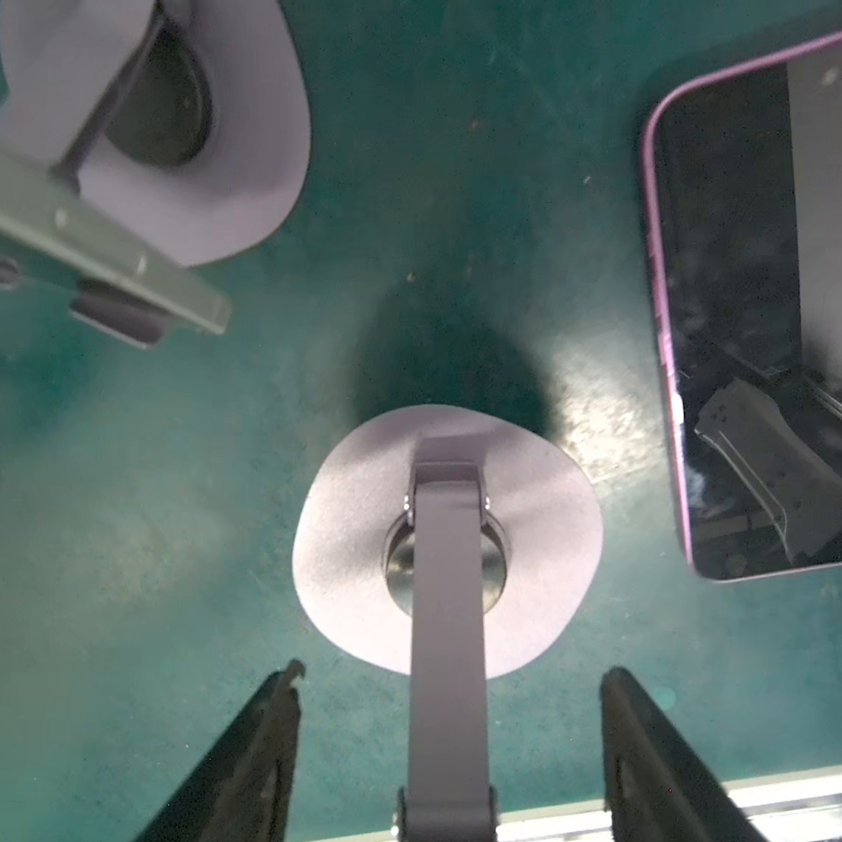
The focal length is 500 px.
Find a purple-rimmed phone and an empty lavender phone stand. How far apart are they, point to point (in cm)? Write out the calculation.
Purple-rimmed phone: pixel (791, 294), depth ~ 14.0 cm
Empty lavender phone stand: pixel (353, 539), depth ~ 13.3 cm
Difference across the image ~ 13.8 cm
Depth difference = 14.0 - 13.3 = 0.7 cm
Total distance = sqrt(difference across the image**2 + depth difference**2) = sqrt(13.8**2 + 0.7**2) = 13.8 cm
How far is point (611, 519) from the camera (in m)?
0.18
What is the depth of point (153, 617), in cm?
20.8
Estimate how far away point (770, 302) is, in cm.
14.2
